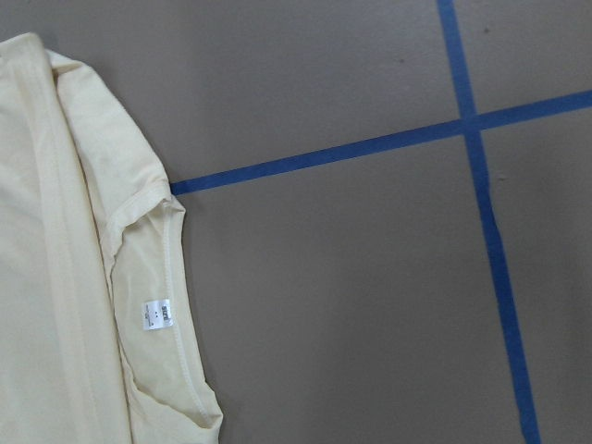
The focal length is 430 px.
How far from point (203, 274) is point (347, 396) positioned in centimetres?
13.1

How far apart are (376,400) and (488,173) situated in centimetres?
16.4

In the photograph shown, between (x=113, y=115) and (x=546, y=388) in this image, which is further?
(x=113, y=115)

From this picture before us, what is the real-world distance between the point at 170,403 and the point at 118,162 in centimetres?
18.5

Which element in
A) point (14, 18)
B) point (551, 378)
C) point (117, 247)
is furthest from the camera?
point (14, 18)

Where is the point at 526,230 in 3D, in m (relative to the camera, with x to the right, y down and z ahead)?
(0.141, 0.006, 0.263)

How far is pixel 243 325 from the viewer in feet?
0.999

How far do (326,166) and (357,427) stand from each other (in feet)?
0.578

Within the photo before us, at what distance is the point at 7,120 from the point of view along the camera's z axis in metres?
0.357

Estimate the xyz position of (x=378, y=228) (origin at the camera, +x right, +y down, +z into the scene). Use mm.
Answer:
(54, 5, 285)

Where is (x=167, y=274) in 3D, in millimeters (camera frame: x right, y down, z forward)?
(-96, 40, 318)

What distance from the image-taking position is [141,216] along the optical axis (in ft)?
1.062

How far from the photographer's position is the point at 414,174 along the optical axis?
0.280 m

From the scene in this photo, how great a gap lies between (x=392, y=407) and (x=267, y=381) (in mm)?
86

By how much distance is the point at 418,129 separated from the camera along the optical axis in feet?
0.921

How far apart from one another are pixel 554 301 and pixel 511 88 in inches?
5.26

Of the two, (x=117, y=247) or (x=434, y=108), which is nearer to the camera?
(x=434, y=108)

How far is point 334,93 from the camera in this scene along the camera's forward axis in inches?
11.63

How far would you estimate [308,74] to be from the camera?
300 millimetres

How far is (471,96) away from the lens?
0.898 ft

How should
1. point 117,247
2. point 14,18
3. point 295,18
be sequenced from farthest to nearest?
point 14,18 → point 117,247 → point 295,18

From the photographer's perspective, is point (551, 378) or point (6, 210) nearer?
point (551, 378)

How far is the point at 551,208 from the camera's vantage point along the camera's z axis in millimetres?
260
